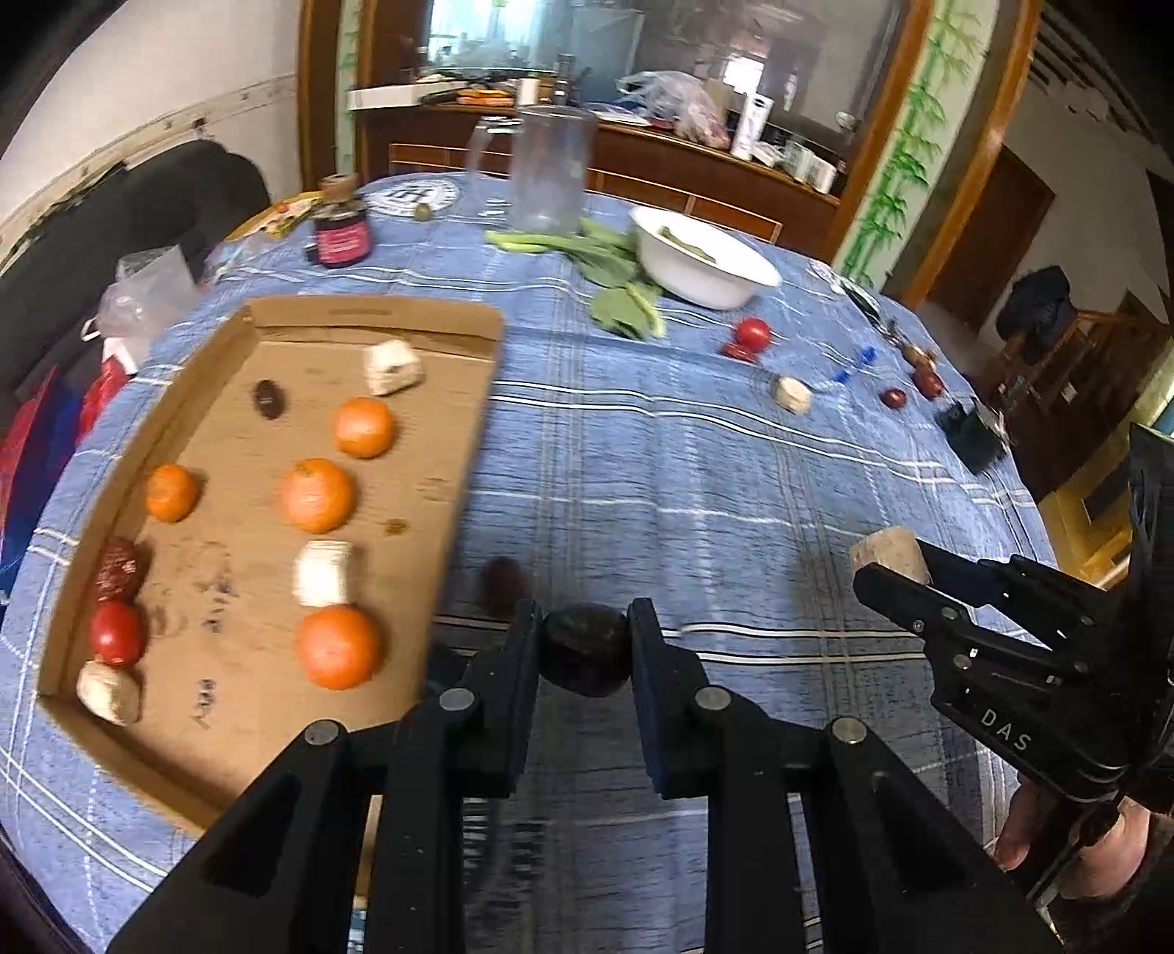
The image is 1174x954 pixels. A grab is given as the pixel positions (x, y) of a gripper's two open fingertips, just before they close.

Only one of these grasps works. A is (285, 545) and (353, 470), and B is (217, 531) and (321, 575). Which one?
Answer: A

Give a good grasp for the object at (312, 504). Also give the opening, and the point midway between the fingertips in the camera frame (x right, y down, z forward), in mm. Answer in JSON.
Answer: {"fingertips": [[269, 505], [379, 513]], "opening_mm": 62, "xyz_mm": [-127, 7, 190]}

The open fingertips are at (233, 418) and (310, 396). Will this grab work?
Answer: Yes

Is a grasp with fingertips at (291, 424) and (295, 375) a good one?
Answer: No

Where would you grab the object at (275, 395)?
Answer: [[243, 419], [298, 390]]

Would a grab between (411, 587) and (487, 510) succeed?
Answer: No

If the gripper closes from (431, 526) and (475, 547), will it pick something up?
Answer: Yes

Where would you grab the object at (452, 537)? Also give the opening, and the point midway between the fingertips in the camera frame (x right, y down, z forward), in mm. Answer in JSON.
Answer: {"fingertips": [[408, 548], [486, 569]], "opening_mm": 38, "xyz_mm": [-62, 29, 194]}

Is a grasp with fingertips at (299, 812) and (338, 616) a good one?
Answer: No

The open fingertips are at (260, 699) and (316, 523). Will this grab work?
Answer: No

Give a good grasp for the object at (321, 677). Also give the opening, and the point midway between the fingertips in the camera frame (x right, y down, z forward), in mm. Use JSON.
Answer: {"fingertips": [[286, 628], [406, 616]], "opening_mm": 56, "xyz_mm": [-100, 54, 164]}

